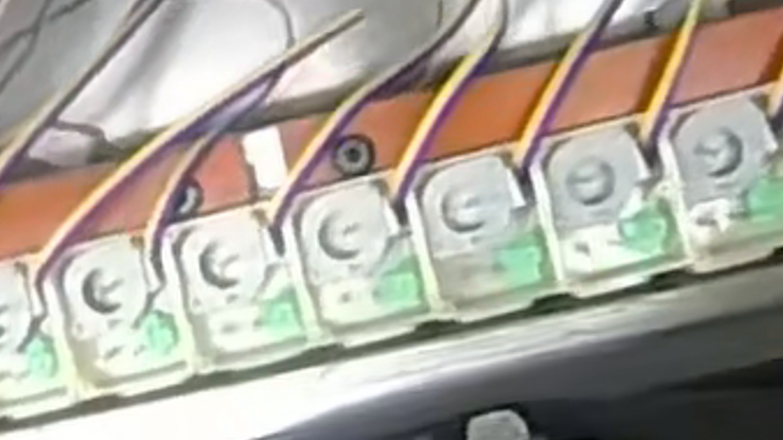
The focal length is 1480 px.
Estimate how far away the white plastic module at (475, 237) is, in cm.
42.2
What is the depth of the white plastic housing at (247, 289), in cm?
42.6
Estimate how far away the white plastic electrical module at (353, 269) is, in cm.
42.4
